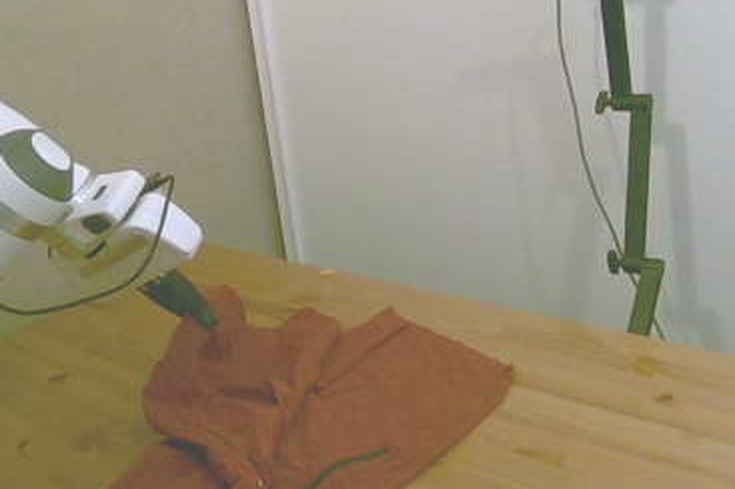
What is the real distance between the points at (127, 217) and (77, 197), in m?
0.060
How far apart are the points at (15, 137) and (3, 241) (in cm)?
9.4
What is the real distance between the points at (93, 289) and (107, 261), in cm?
6.4
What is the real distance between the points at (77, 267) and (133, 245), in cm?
10.6
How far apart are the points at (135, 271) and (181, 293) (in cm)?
5.8
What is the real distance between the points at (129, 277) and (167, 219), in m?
0.109
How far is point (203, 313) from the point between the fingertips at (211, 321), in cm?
2.2
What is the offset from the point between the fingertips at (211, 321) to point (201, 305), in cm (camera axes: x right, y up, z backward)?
-0.9, 2.2, 1.6
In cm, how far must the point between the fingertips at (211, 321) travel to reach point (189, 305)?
4.3
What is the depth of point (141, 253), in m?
0.832
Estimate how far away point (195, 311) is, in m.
0.890
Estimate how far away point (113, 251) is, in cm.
85.1
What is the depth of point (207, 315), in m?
0.902
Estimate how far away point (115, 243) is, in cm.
84.0
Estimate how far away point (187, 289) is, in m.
0.889
